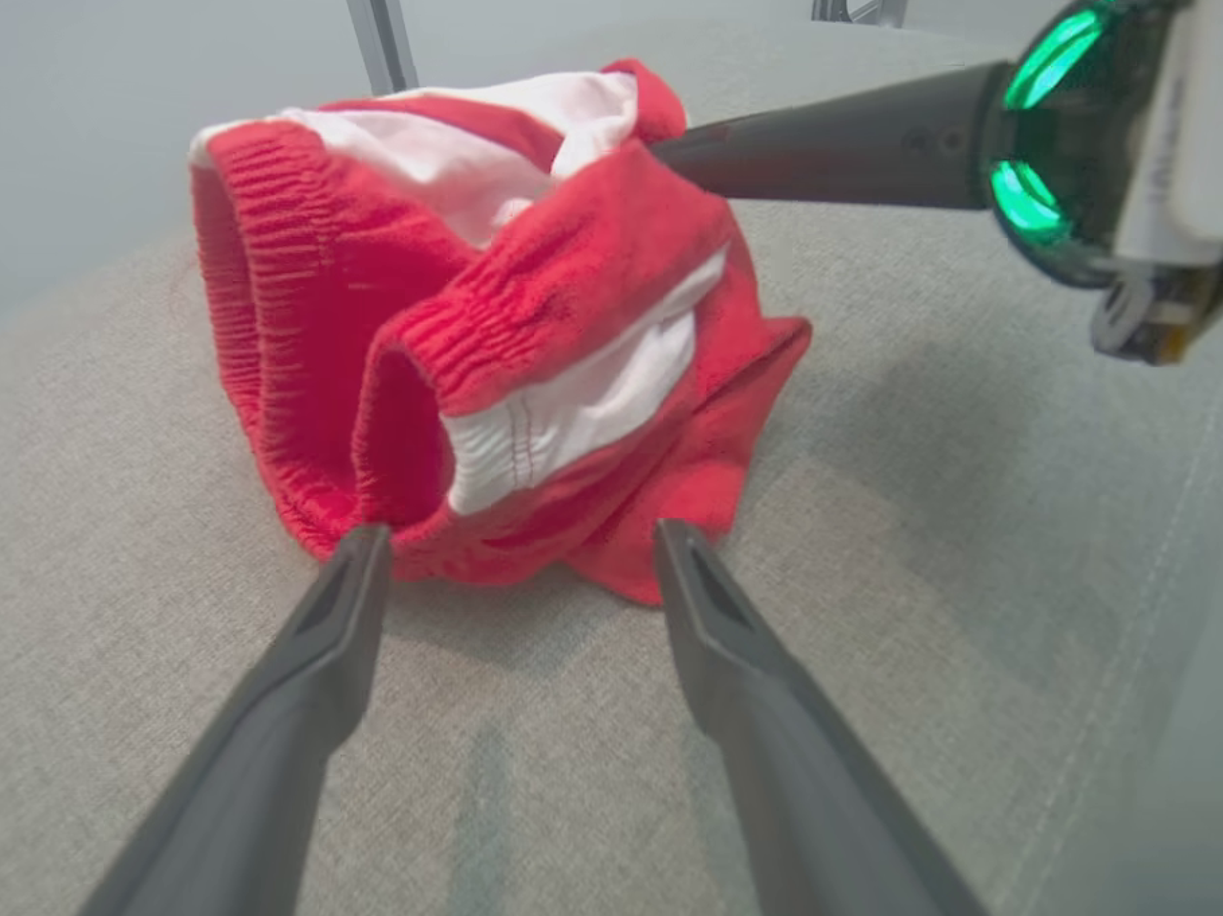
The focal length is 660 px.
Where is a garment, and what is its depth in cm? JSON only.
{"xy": [494, 331], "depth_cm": 11.1}
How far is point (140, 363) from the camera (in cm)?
25.5
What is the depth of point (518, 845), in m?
0.135
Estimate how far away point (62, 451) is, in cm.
22.3
